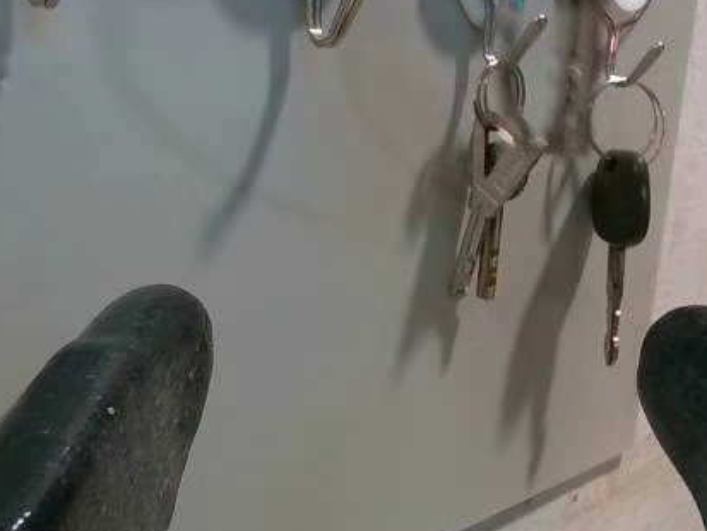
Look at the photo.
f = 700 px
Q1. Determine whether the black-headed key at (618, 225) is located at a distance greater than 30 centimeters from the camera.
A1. no

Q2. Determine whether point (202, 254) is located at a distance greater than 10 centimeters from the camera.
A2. yes

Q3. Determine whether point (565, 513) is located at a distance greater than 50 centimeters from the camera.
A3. no

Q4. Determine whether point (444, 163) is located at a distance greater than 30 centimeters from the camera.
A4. no

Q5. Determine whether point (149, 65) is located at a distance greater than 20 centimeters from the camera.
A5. no

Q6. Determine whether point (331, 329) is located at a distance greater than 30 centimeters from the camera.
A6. no

